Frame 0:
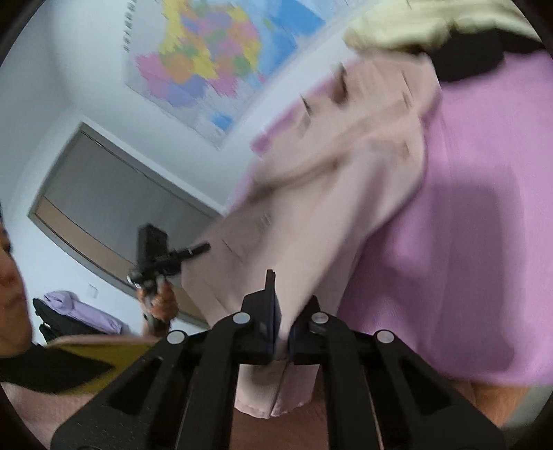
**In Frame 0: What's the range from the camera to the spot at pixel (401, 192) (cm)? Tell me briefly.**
Its depth is about 15.9 cm.

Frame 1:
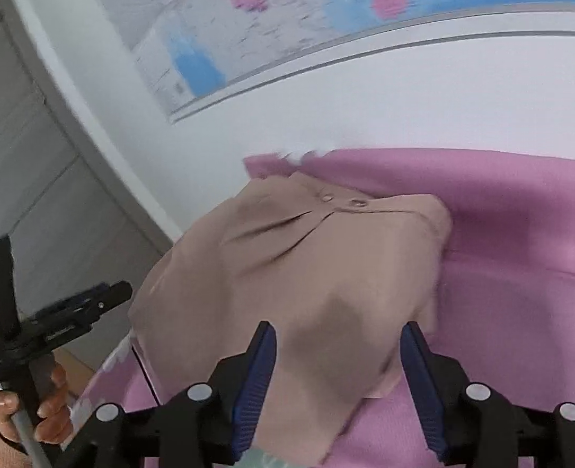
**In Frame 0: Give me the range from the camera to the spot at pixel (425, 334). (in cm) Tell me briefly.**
Roughly 10.6 cm.

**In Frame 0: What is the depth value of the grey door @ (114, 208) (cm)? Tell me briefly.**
Roughly 126.4 cm.

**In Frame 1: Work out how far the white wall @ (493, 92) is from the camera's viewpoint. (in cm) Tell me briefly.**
About 17.5 cm from the camera.

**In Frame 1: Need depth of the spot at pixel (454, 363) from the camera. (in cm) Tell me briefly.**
I'd say 8.1 cm.

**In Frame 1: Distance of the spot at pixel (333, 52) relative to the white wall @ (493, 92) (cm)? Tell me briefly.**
Estimated: 13.4 cm.

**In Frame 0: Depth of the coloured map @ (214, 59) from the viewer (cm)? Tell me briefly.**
It's 51.3 cm away.

